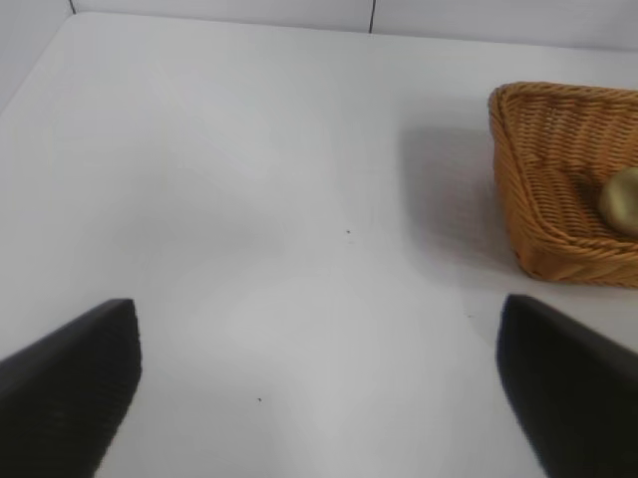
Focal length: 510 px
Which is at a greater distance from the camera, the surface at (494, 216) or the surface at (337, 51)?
The surface at (337, 51)
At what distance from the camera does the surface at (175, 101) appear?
0.568 m
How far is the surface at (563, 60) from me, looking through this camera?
0.663 m
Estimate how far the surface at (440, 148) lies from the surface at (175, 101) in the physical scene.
0.292 m
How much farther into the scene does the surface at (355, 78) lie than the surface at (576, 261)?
0.236 m
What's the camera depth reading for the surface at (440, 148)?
0.543 m
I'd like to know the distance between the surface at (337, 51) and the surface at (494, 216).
0.302 m
